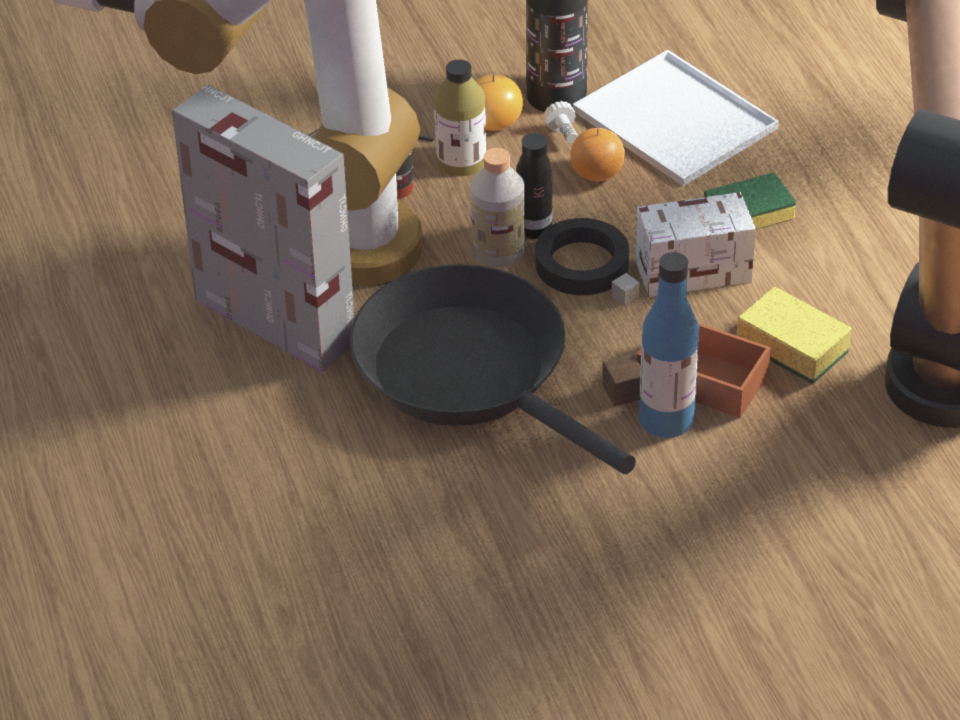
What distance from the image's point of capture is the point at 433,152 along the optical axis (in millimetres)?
3227

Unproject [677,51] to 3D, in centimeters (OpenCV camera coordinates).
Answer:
(25.3, -39.5, 336.5)

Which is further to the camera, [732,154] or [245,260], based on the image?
[732,154]

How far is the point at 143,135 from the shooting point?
325.9 centimetres

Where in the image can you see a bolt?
(561, 120)

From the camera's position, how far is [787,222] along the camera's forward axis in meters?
3.122

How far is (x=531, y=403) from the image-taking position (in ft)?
9.332

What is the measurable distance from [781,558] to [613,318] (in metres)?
0.403

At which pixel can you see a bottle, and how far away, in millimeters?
(460, 121), 3134 millimeters

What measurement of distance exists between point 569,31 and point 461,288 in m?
0.386

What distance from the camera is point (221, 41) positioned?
9.494ft

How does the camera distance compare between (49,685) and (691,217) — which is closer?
(49,685)

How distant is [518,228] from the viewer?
304.7 cm

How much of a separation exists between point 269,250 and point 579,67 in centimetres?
56.1

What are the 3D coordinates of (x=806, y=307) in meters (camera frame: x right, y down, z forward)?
(0.368, -0.059, 2.958)

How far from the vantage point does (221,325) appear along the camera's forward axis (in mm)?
3008

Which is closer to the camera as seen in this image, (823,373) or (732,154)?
(823,373)

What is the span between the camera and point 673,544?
2.755m

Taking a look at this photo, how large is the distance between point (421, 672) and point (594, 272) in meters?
0.601
